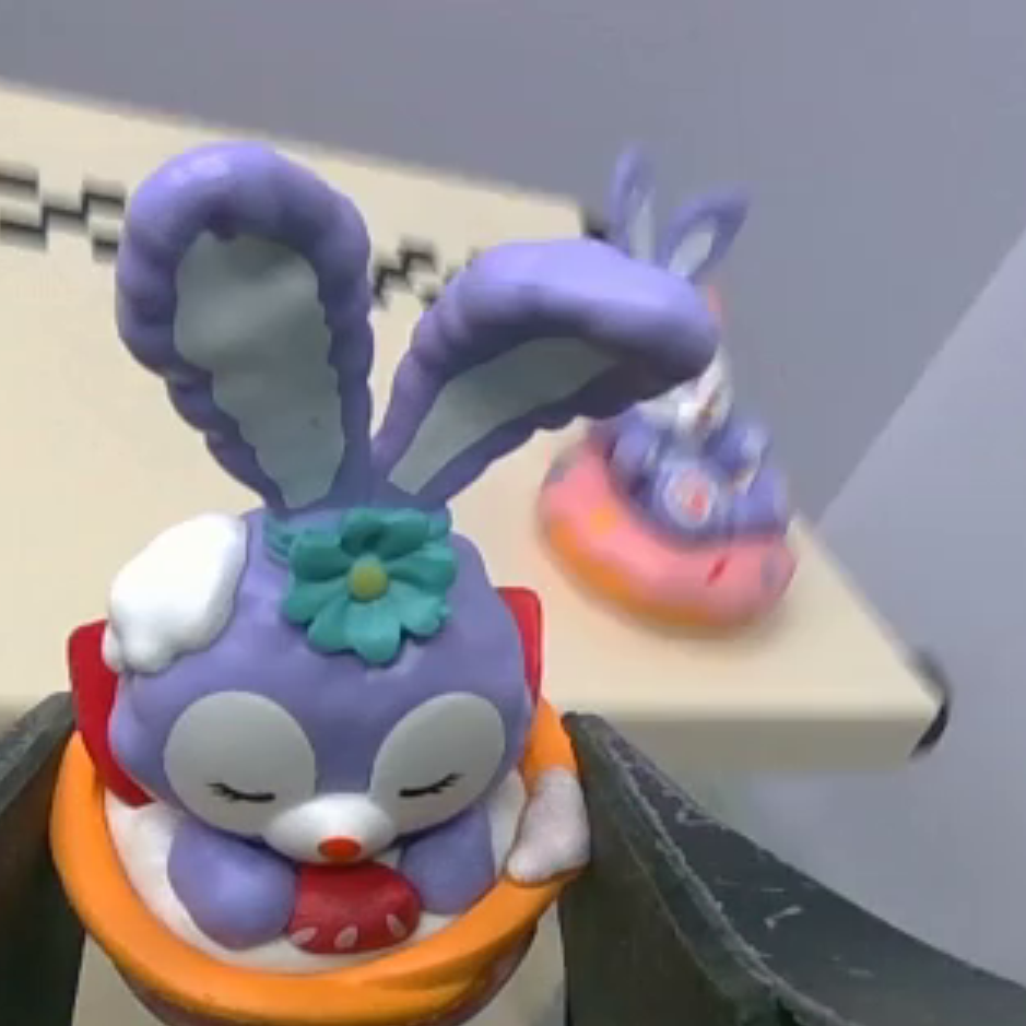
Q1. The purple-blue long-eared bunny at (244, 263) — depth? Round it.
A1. ~9 cm

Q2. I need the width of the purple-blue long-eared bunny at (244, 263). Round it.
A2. ~2 cm

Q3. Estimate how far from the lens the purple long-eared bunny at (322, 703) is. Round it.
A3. ~11 cm

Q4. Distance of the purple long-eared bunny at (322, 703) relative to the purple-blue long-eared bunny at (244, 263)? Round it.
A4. ~4 cm

